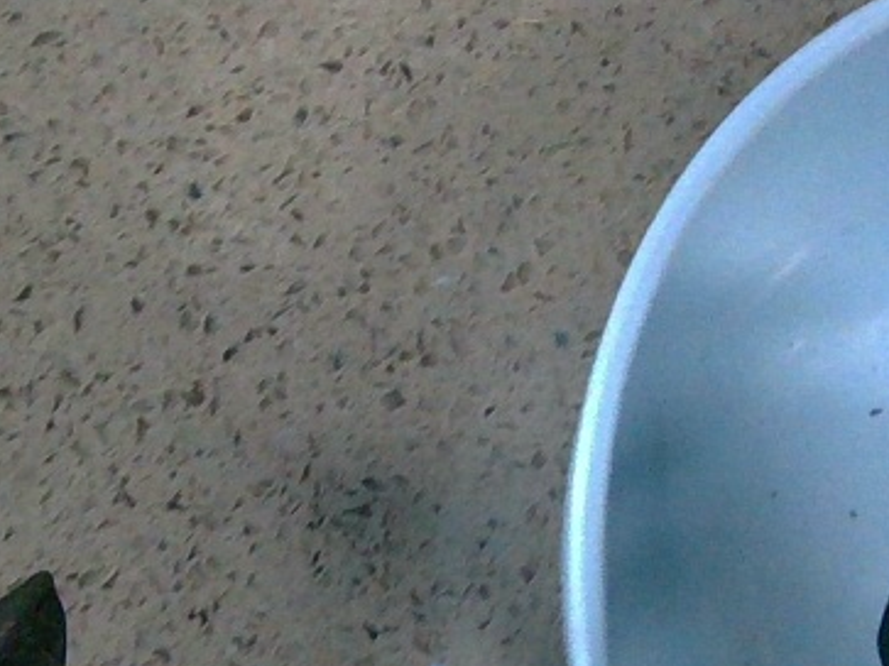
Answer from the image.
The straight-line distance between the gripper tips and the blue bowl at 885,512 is 8 centimeters.
